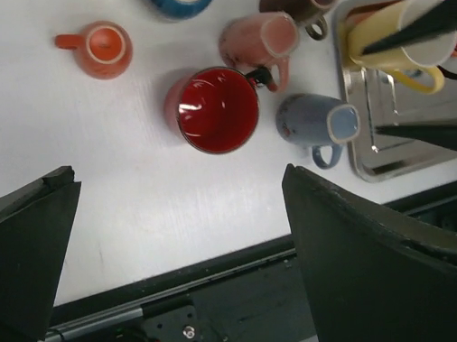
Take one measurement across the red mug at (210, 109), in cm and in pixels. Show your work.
Real span ≈ 10.3 cm
Edge pixels: (164, 109), (258, 111)
Span in the image = √((258 − 164)² + (111 − 109)²) = 94 px
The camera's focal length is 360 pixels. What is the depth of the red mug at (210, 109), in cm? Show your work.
Depth = focal length × real span / span in the image = 360 × 10.3 / 94 = 39.4 cm
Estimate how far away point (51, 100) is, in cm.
39.1
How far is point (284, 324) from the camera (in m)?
0.50
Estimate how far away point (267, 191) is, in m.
0.47
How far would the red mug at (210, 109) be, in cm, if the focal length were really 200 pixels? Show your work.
Depth = focal length × real span / span in the image = 200 × 10.3 / 94 = 21.9 cm
